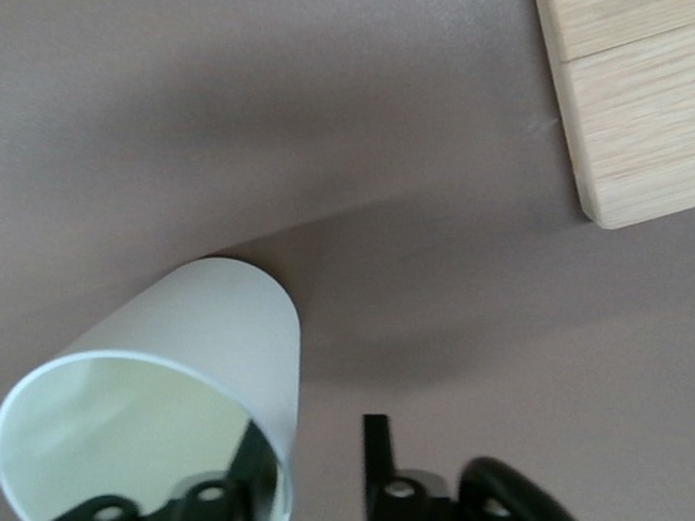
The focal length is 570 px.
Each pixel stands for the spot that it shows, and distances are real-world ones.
the point at (x=494, y=343)–the point at (x=171, y=66) distance: 0.150m
depth reading for the point at (x=494, y=343): 0.212m
the point at (x=156, y=387) distance from lens: 0.204m
